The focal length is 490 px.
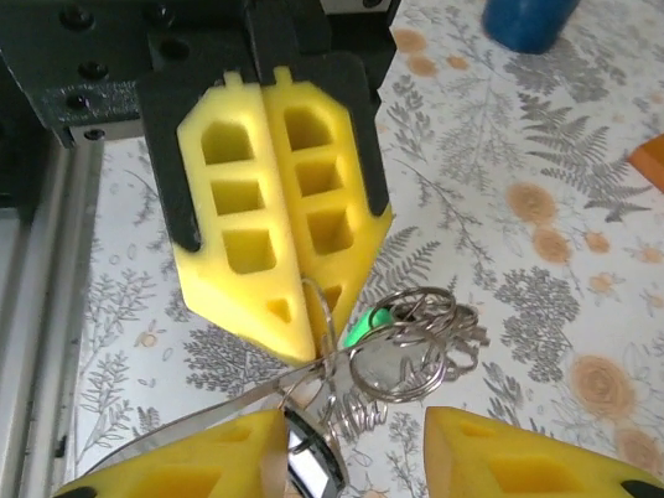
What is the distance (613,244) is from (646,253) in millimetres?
26

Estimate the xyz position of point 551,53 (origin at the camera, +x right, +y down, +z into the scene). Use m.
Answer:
(0.231, -0.205, 0.496)

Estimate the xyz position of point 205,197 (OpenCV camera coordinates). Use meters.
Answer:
(-0.026, -0.011, 0.101)

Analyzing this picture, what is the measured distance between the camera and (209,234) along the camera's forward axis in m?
0.101

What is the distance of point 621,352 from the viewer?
1.022 feet

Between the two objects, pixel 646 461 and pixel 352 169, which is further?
pixel 646 461

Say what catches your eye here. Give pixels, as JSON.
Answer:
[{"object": "keyring", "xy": [415, 347]}]

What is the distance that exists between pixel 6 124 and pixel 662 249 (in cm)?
49.2

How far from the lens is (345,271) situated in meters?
0.111

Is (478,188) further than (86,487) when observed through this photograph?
Yes

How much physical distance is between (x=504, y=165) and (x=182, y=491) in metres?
0.379

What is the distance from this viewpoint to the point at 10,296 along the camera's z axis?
29.5 centimetres

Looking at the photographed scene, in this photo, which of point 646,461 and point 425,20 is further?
point 425,20

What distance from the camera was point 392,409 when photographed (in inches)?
10.90

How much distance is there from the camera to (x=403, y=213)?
0.358 m

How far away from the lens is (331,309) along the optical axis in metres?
0.111

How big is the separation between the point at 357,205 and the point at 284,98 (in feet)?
0.095

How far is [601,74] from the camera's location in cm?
48.5
